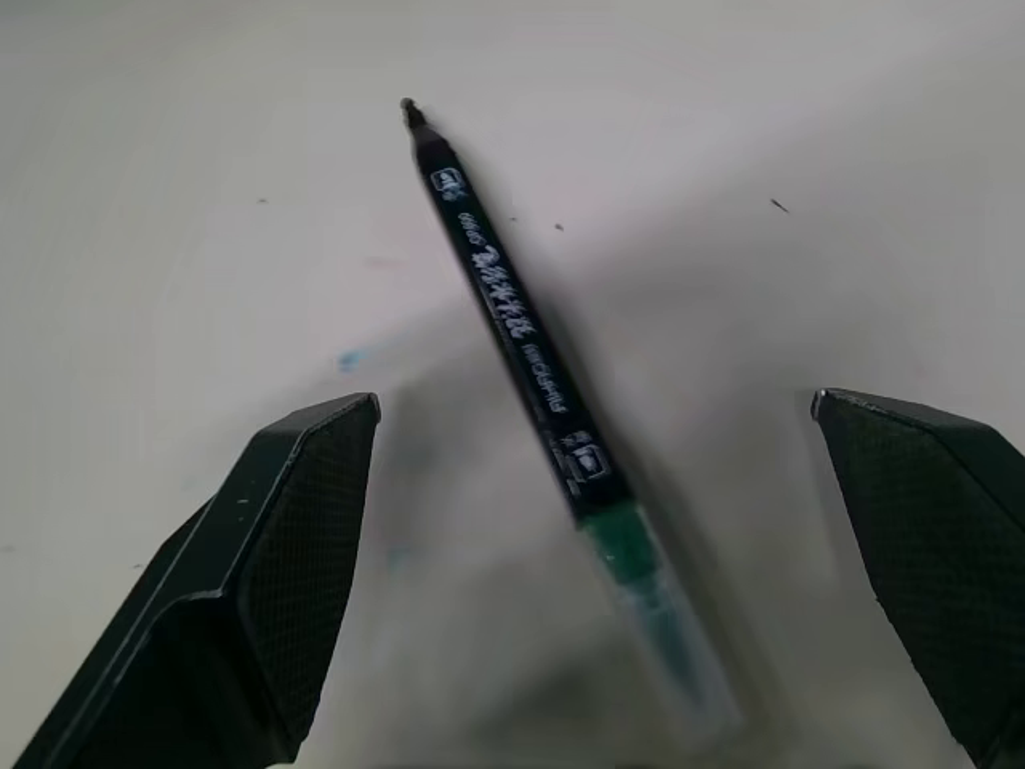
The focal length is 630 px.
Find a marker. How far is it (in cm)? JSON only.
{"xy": [588, 476], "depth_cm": 10.4}
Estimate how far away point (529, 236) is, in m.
0.130
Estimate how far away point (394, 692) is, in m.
0.094
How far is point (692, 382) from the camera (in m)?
0.111
